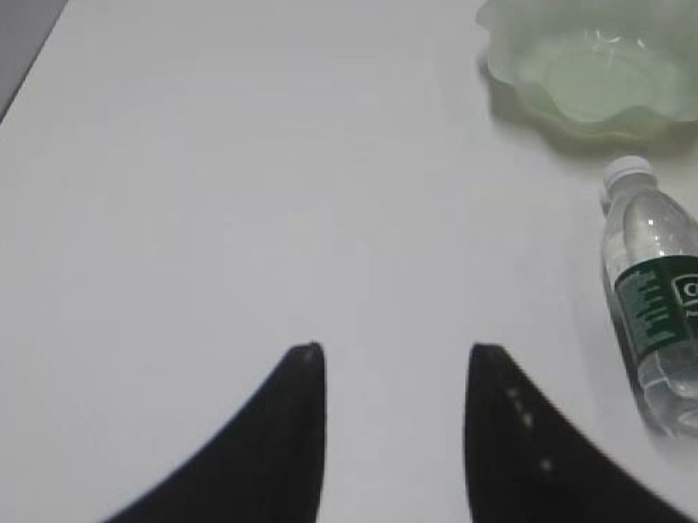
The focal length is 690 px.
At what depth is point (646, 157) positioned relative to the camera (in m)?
0.500

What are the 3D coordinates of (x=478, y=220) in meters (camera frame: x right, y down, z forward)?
(0.088, -0.028, 0.468)

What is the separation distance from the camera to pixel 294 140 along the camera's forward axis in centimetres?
52.7

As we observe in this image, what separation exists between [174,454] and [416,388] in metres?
0.133

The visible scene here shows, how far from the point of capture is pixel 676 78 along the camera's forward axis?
54.8 centimetres

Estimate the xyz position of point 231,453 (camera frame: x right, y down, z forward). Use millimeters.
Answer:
(-14, 23, 86)

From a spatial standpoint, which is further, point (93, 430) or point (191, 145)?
point (191, 145)

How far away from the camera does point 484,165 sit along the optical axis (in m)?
0.501

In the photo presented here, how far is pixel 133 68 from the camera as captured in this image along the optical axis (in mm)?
592

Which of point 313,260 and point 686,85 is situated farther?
point 686,85

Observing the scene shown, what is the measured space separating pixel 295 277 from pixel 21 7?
1.171 ft

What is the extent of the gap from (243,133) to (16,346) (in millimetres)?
217

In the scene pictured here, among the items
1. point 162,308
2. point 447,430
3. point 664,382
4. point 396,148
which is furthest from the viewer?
point 396,148

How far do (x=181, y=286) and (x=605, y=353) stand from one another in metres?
0.260

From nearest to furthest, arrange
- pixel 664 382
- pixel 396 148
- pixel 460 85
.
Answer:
pixel 664 382 < pixel 396 148 < pixel 460 85

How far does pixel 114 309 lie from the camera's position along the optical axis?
436 millimetres

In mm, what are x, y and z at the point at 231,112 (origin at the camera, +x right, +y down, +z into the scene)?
(-93, -119, 551)

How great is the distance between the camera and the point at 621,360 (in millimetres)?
397

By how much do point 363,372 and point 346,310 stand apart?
44 millimetres

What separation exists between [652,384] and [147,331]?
0.929 feet

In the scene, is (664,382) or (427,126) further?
(427,126)

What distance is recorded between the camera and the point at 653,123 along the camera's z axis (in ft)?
1.538

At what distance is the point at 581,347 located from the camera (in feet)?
1.324
